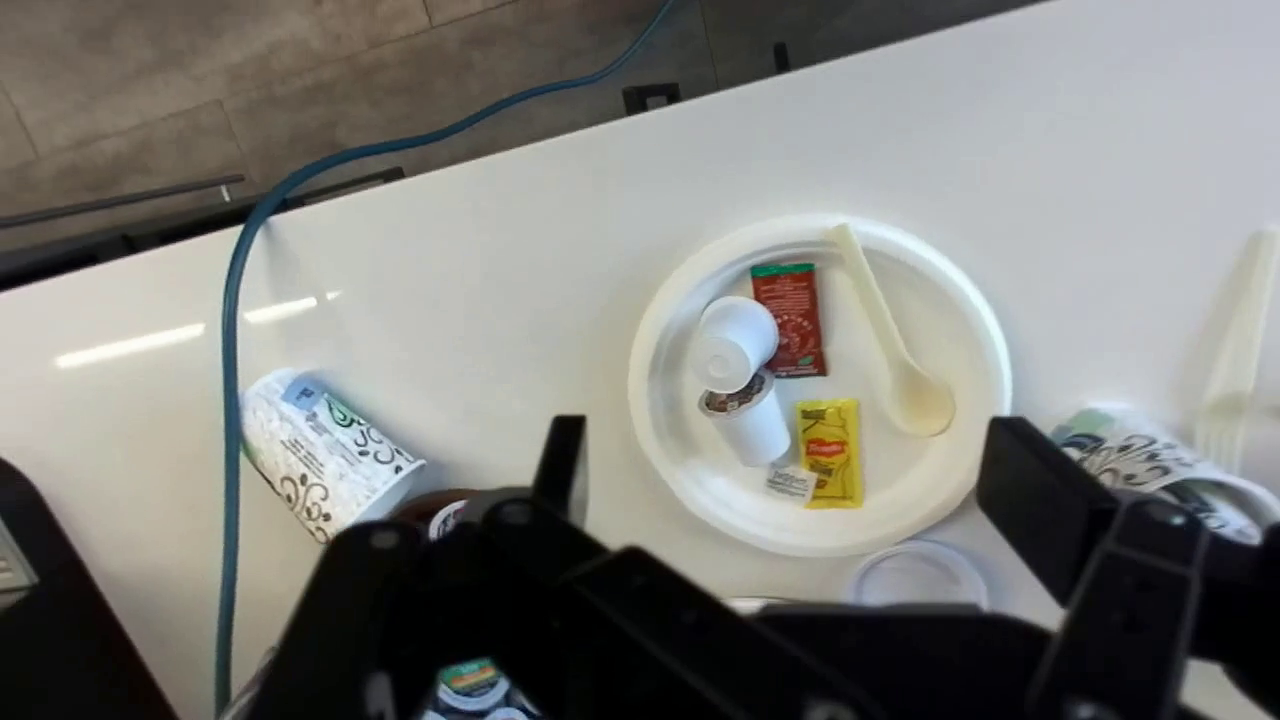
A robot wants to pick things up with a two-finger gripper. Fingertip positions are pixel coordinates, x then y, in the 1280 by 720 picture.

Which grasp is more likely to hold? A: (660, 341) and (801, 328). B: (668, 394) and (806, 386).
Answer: A

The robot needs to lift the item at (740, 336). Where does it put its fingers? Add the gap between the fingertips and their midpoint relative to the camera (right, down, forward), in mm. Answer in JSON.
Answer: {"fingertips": [[678, 331], [786, 343]], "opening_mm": 64, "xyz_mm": [52, -15, 434]}

